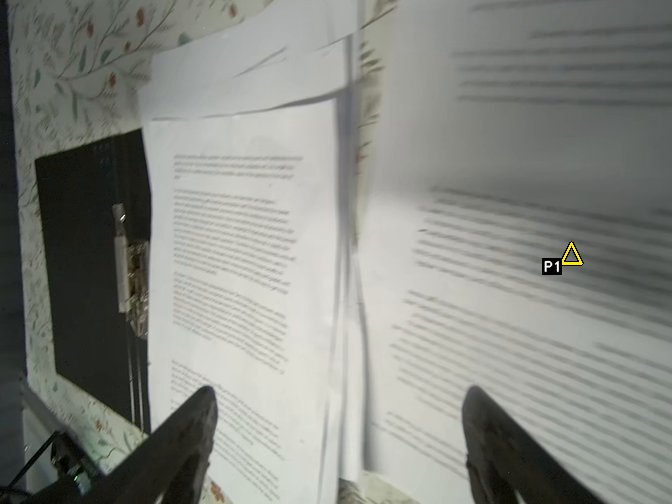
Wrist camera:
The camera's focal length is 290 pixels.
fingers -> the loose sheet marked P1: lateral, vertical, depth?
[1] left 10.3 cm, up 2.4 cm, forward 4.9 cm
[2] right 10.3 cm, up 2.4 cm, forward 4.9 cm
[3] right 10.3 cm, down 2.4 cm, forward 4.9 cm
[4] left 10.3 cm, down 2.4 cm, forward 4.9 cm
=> [2] right 10.3 cm, up 2.4 cm, forward 4.9 cm
